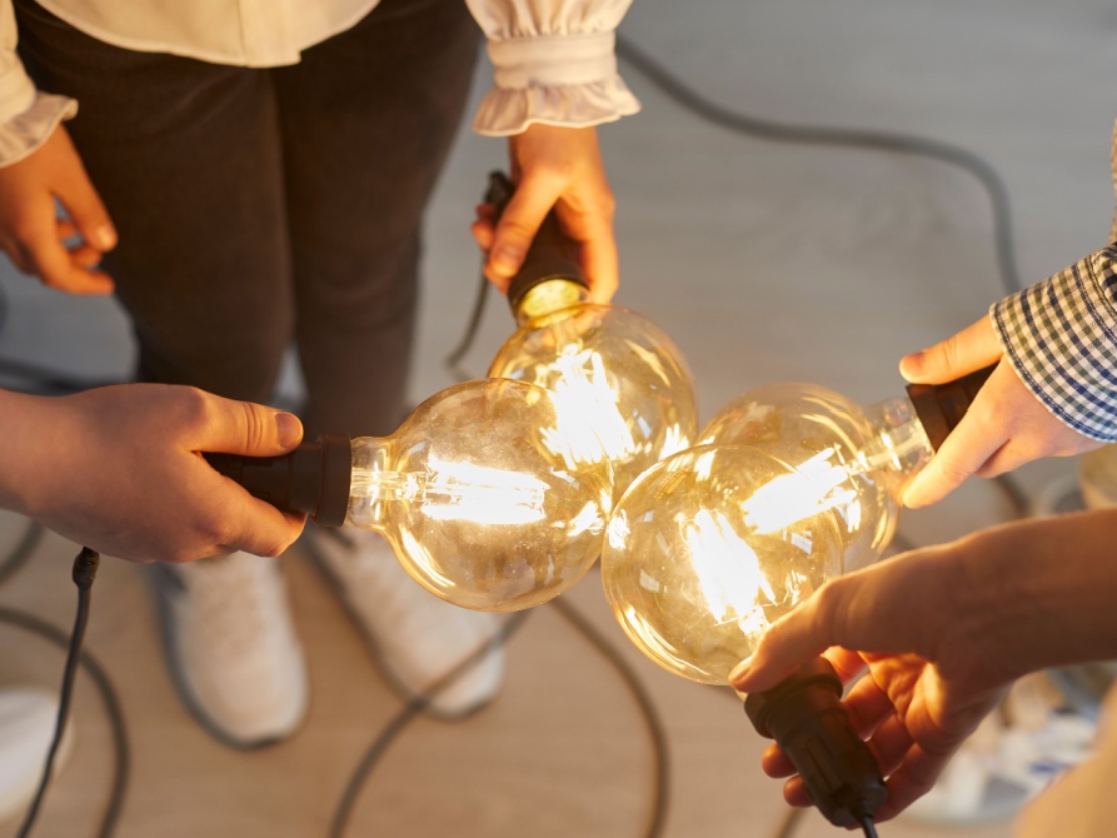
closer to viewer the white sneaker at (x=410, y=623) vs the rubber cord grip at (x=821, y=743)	The rubber cord grip
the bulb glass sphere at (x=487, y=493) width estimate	0.121m
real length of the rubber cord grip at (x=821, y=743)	0.080m
